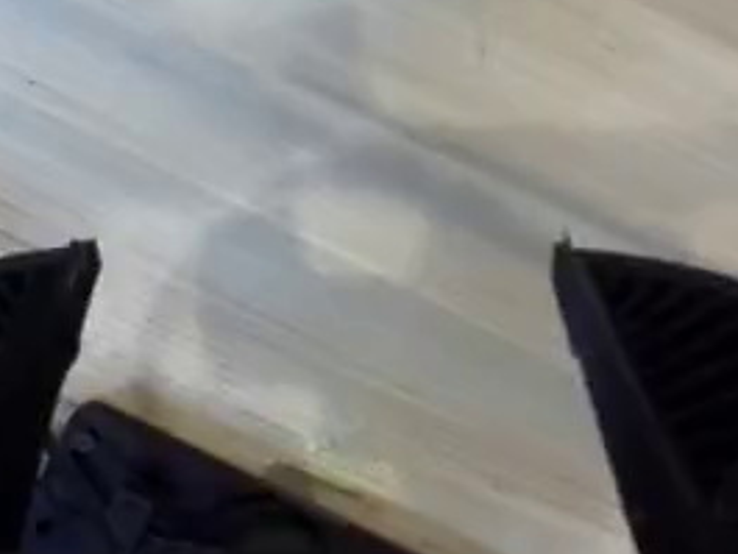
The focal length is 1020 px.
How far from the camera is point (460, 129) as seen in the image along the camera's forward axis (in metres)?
0.411

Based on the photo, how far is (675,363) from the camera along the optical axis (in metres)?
0.142

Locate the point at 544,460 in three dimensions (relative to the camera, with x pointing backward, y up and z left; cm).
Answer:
(-43.7, -7.5, -7.2)

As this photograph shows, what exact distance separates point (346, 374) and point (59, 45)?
17.8cm

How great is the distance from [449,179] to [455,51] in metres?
0.052

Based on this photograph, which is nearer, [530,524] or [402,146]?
[402,146]

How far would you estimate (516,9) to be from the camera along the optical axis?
40.3 cm

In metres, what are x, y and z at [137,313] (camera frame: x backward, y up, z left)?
(-0.419, -0.015, 0.096)

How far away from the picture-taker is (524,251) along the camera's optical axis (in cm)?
42.1

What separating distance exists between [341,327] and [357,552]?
93mm

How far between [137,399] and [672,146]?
0.242 m

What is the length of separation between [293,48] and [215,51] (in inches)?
1.24

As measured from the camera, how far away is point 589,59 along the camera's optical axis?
408 mm

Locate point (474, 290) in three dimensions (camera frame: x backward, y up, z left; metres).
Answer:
(-0.423, -0.005, -0.043)

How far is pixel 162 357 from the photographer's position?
1.388 ft

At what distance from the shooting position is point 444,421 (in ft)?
1.418

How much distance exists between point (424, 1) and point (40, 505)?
0.257m

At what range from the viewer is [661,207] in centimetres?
42.0

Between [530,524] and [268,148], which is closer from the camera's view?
[268,148]

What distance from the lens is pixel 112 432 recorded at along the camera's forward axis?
419 millimetres
